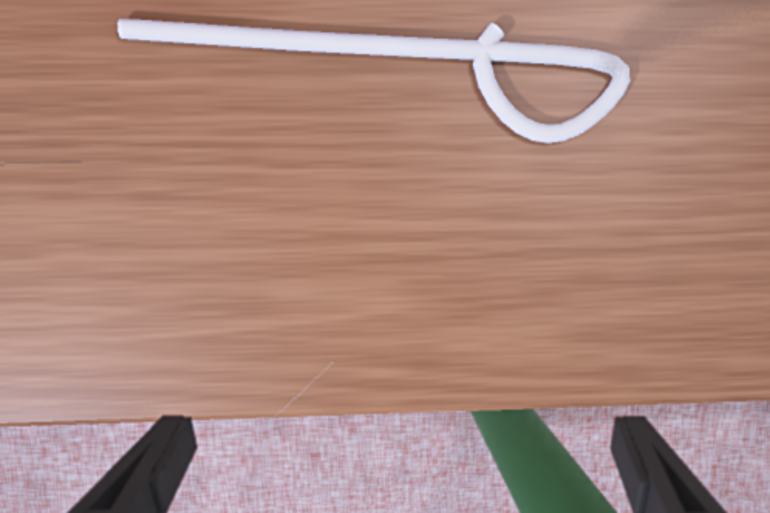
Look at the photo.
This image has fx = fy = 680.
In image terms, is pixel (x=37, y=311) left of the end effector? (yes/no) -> Yes
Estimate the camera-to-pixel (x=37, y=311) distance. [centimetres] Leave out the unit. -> 22.3
